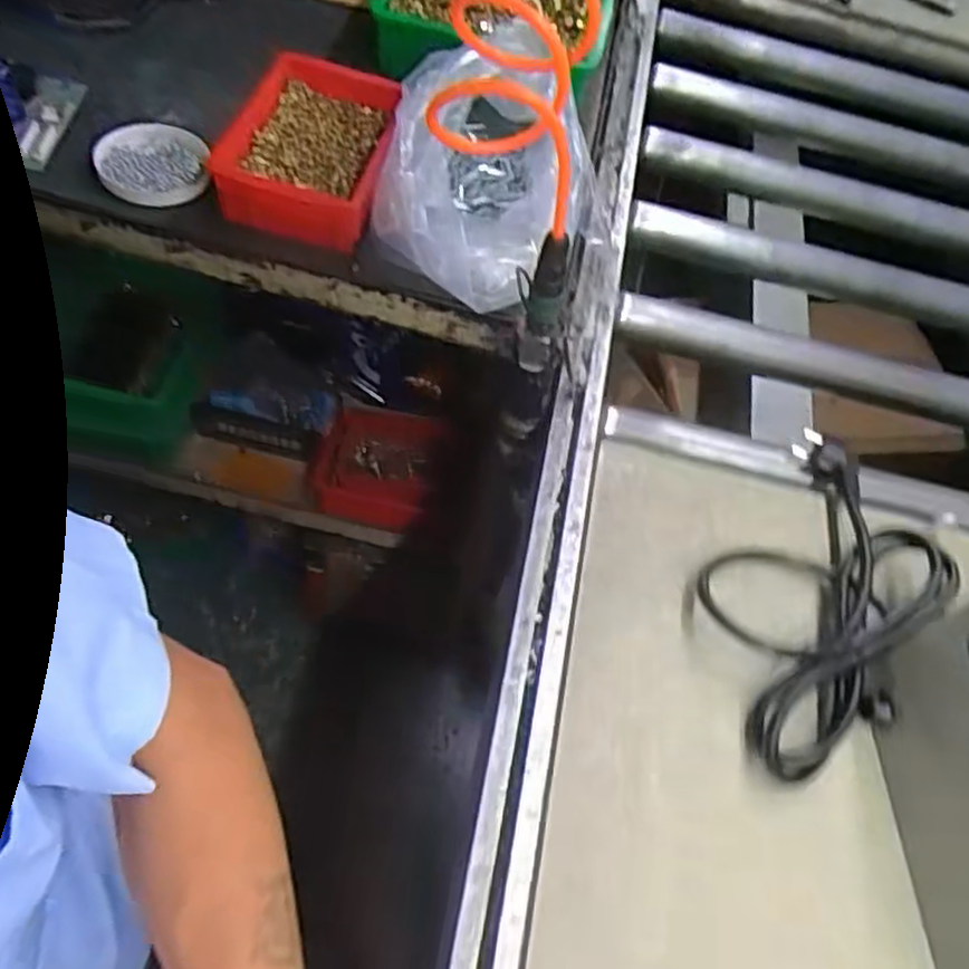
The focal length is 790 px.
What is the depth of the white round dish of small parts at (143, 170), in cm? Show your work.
Opposite edges: (90, 154), (209, 154)
True size ≈ 11.2 cm
Size in pixels = 209 − 90 = 119 px
Depth = focal length × true size ÷ size in pixels = 790 × 11.2 ÷ 119 = 74.4 cm
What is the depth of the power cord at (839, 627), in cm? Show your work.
Opposite edges: (925, 535), (749, 754)
True size ≈ 21.6 cm
Size in pixels = √((925 − 749)² + (754 − 535)²) = 281 px
Depth = focal length × true size ÷ size in pixels = 790 × 21.6 ÷ 281 = 60.7 cm
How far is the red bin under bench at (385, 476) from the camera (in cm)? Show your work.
Opposite edges: (316, 450), (430, 482)
True size ≈ 15.6 cm
Size in pixels = √((430 − 316)² + (482 − 450)²) = 118 px
Depth = focal length × true size ÷ size in pixels = 790 × 15.6 ÷ 118 = 104.4 cm
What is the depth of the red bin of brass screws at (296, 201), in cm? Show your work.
Opposite edges: (325, 60), (275, 236)
True size ≈ 17.3 cm
Size in pixels = √((325 − 275)² + (236 − 60)²) = 183 px
Depth = focal length × true size ÷ size in pixels = 790 × 17.3 ÷ 183 = 74.7 cm
